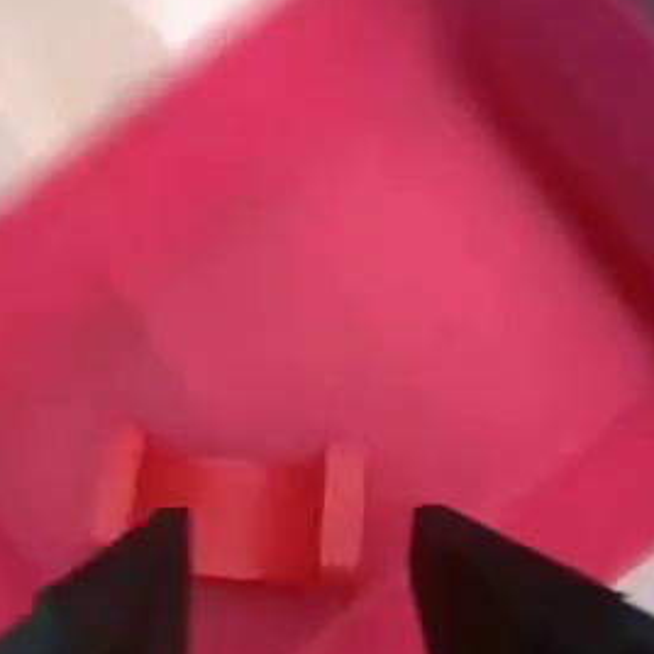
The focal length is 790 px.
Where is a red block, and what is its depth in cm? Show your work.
Position in the image: (233, 516)
Edges: (102, 498), (362, 520)
Size in pixels = sqrt((362 - 102)^2 + (520 - 498)^2) = 261 px
True size ≈ 5.8 cm
Depth = focal length * true size / size in pixels = 790 * 5.8 / 261 = 17.6 cm
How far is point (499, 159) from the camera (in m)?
0.20
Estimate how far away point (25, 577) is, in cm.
20.3
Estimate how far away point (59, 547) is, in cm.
20.5
